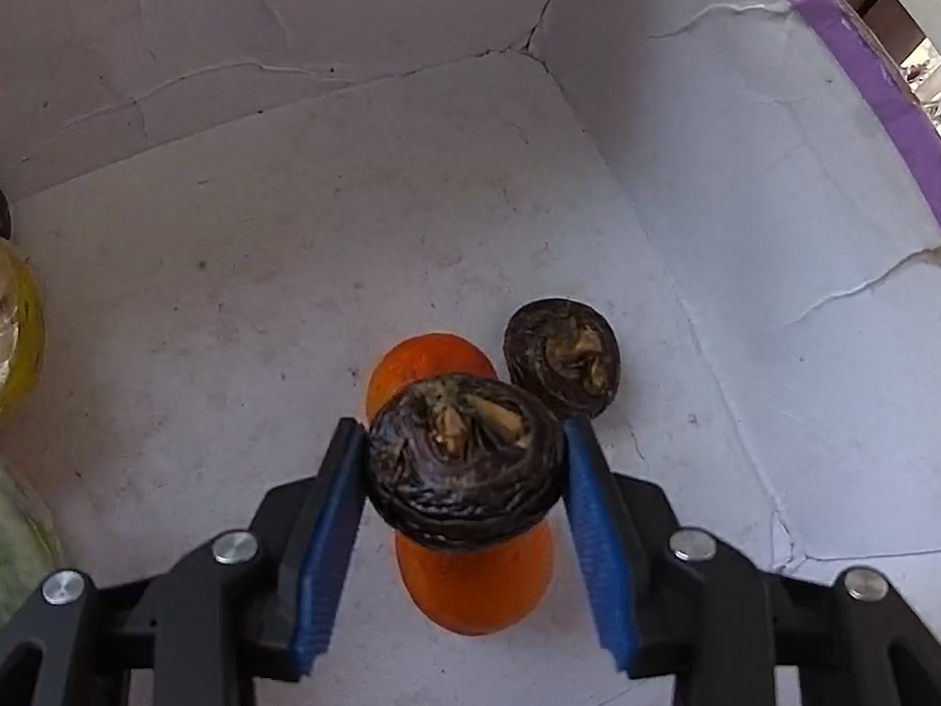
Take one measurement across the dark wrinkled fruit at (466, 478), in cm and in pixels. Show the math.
Real size ~ 3.4 cm
Edge pixels: (466, 373), (466, 551)
Size in the image = 551 - 373 = 178 px
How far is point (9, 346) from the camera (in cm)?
12.7
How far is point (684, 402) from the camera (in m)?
0.20
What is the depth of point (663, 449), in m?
0.19
